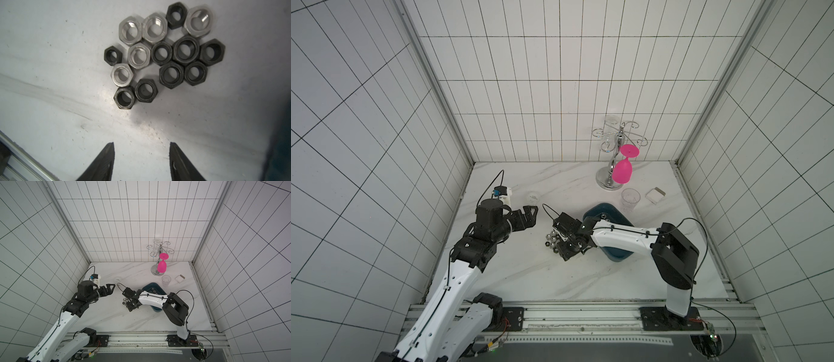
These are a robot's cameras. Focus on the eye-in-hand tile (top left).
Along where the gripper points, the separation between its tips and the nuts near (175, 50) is 4.2 cm.
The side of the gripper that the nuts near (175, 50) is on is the right.
